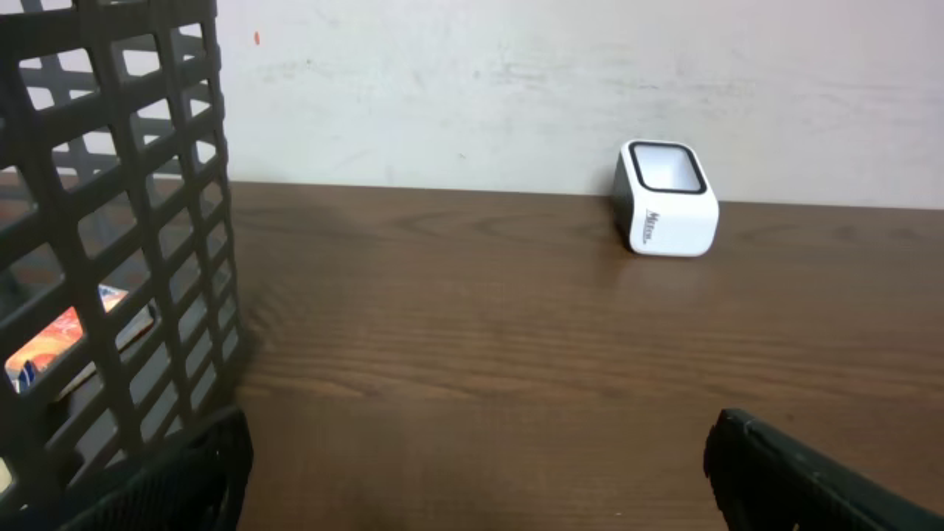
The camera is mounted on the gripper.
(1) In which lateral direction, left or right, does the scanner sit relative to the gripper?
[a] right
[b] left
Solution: [a]
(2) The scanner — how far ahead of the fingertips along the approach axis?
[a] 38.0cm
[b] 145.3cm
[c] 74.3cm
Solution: [a]
